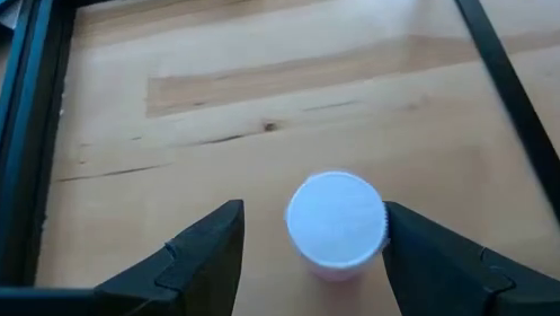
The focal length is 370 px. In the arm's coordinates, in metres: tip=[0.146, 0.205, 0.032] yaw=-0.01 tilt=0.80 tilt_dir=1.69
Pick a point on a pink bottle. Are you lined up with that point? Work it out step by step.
Pink bottle: at (336, 227)
Spot straight below the gripper: (324, 248)
Error right in the picture: about 0.005 m
Error up in the picture: about -0.005 m, after correcting for the viewing angle (in raw pixels, the point is above the landing spot)
Picture right, in the arm's axes = (cos(yaw), sin(yaw)) = (cos(-0.01), sin(-0.01)) = (1.000, -0.010)
Picture up, in the arm's axes = (-sin(yaw), cos(yaw)) = (0.010, 1.000)
Move = error right * picture right + error up * picture up = 0.005 * (1.000, -0.010) + (-0.005) * (0.010, 1.000) = (0.005, -0.005) m
Target = tip + move = (0.146, 0.205) + (0.005, -0.005) = (0.151, 0.200) m
Distance to move = sqrt(0.005^2 + (-0.005)^2) = 0.007 m
Lined up (within 0.02 m)? 0.007 < 0.02, so yes
